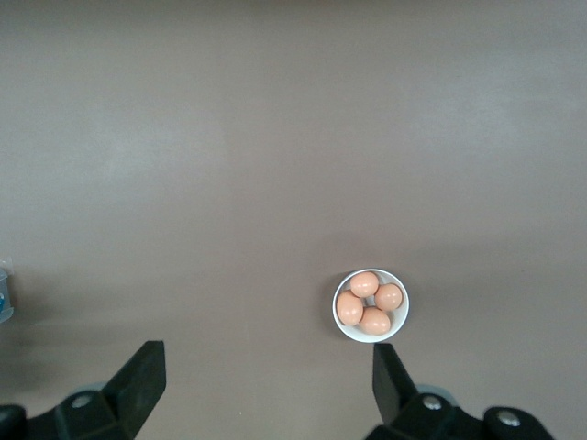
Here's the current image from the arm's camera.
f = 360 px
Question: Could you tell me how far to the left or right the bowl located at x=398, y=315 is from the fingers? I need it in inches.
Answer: 6.8 inches right.

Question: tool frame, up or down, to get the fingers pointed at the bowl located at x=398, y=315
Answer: Down.

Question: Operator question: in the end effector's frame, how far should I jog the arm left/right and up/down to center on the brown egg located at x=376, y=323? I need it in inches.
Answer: 5.3 inches right, 5.3 inches down.

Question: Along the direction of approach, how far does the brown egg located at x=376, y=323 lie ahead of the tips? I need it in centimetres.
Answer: 35.5 centimetres.

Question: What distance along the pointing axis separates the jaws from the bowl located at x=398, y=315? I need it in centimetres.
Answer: 36.9 centimetres.

